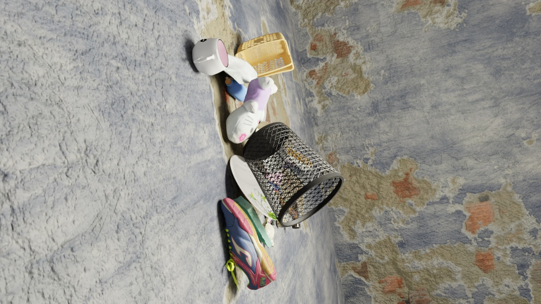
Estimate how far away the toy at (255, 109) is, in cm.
112.1
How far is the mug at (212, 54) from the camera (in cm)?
95.7
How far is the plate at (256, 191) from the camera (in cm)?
113.6
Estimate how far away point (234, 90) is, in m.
1.168
